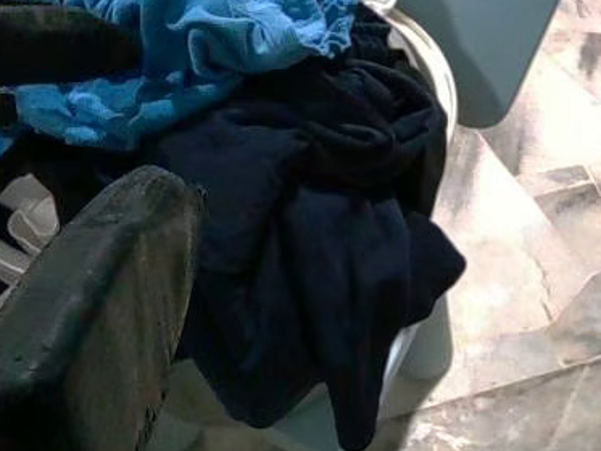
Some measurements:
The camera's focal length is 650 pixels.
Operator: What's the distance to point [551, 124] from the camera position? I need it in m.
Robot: 1.245 m
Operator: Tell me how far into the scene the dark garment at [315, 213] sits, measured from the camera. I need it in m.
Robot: 0.310 m
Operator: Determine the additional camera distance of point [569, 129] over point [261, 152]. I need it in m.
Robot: 0.935 m
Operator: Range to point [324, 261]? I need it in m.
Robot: 0.305 m
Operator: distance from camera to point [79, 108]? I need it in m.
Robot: 0.315 m
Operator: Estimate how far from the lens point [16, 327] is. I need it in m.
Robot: 0.065 m
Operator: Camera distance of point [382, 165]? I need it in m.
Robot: 0.337 m
